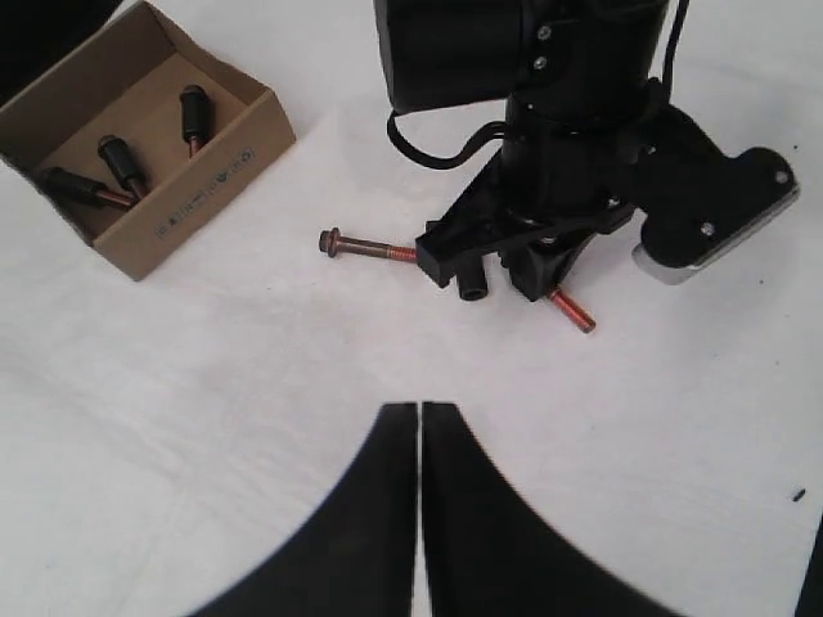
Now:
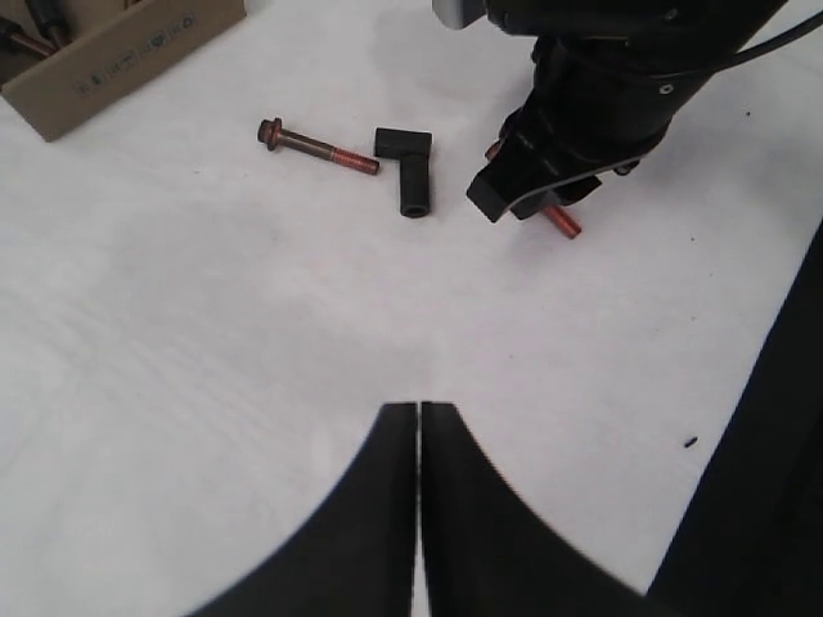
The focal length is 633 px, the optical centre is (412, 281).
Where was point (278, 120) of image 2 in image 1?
[336, 229]
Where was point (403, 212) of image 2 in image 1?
[462, 297]
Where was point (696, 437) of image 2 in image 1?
[804, 489]
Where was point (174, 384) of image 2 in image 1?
[269, 494]
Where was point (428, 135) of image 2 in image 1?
hidden
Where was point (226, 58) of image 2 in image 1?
[283, 180]
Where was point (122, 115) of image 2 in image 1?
[198, 246]
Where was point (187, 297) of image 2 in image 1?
[272, 407]
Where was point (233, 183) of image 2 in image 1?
[302, 293]
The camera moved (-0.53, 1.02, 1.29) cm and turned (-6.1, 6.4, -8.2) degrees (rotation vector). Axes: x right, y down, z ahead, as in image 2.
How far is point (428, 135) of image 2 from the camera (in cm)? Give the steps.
In image 1: hidden, so can't triangulate
Depth: about 38.0 cm
